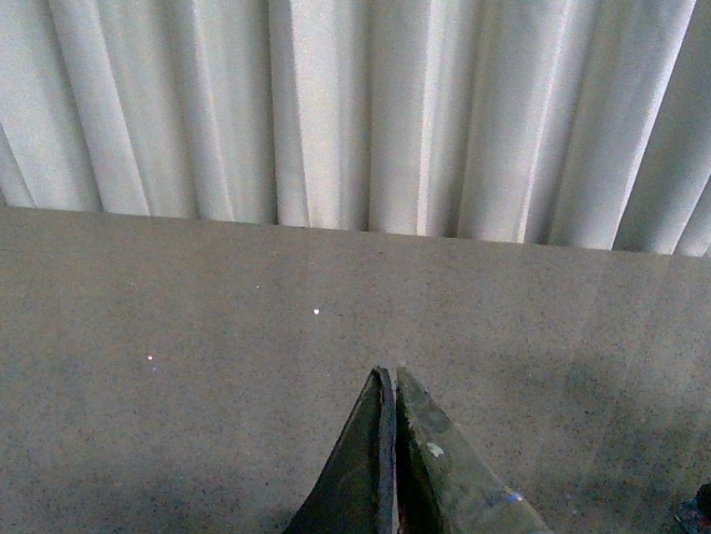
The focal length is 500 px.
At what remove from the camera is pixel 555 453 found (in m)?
0.380

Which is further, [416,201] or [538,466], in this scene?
[416,201]

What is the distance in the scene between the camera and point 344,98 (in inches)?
24.74

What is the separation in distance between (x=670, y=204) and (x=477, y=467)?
2.244 feet

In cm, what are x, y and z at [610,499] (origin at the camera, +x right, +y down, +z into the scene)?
(17.9, 16.3, 34.6)

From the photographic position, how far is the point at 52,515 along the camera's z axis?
326 mm

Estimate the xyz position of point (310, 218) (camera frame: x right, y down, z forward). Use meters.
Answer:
(-0.063, -0.067, 0.693)

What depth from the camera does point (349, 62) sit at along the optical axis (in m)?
0.606

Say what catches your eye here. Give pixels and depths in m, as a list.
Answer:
- curtain (319, 97): 0.610 m

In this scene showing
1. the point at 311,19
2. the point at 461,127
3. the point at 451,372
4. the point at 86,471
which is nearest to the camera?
the point at 86,471

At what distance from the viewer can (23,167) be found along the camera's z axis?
694mm

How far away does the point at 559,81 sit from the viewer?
0.582 m

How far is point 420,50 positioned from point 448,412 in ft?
1.299

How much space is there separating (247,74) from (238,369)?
373 mm

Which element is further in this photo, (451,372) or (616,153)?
(616,153)

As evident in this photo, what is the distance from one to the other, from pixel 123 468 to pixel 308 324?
0.222 metres

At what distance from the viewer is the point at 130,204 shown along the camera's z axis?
722 millimetres

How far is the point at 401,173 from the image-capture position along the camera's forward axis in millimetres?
644
